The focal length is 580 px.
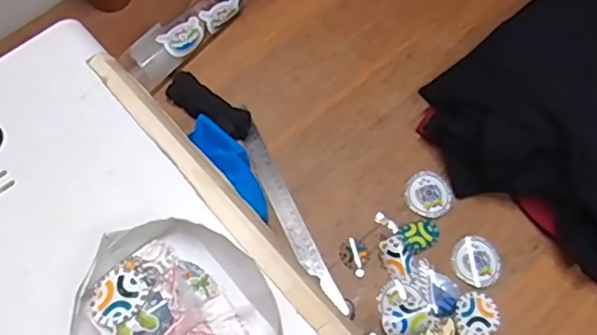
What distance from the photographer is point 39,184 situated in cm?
59.8

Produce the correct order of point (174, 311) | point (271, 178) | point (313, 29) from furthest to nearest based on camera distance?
point (313, 29)
point (271, 178)
point (174, 311)

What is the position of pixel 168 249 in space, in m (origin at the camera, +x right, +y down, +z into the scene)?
(-0.125, 0.079, 0.565)

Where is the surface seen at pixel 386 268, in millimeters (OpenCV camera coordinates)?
(110, 127, 732)

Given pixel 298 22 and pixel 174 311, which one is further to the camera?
pixel 298 22

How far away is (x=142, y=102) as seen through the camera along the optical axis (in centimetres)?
64.0

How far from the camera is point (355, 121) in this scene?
82.3 cm

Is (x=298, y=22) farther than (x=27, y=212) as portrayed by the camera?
Yes

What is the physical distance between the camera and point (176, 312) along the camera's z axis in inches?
21.10

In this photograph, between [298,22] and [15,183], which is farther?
[298,22]

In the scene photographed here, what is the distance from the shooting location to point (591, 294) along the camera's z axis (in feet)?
2.38

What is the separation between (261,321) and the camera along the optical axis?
0.55 m

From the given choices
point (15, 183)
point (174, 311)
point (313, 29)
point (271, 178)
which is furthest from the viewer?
point (313, 29)

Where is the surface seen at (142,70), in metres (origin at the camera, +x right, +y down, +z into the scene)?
(-0.218, -0.136, 0.820)

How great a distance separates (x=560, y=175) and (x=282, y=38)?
17.01 inches

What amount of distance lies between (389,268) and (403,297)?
4.0cm

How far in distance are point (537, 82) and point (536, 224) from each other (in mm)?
185

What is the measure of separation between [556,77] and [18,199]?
0.68m

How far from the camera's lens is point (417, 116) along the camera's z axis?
0.83 metres

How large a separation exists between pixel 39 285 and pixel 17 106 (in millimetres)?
202

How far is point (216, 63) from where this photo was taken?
0.85 m

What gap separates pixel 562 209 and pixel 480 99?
6.63 inches

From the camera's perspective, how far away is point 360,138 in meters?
0.81
